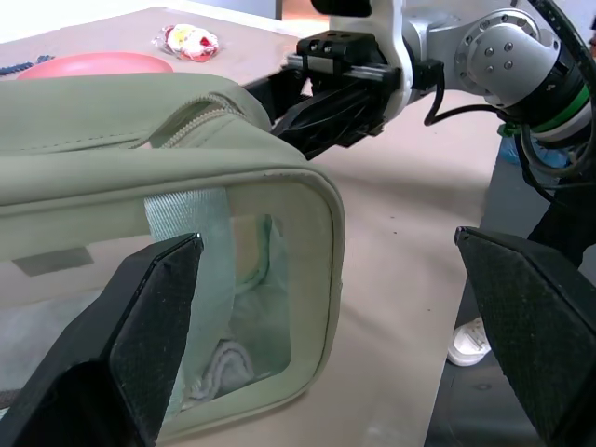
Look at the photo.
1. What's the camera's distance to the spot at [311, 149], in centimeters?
19.8 centimeters.
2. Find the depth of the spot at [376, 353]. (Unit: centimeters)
23.7 centimeters.
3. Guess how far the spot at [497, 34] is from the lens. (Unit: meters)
0.237 meters.
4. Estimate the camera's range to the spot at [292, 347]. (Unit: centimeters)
19.1 centimeters.
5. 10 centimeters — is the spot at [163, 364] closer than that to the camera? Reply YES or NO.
YES.
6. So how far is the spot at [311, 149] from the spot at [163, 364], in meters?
0.146 meters.
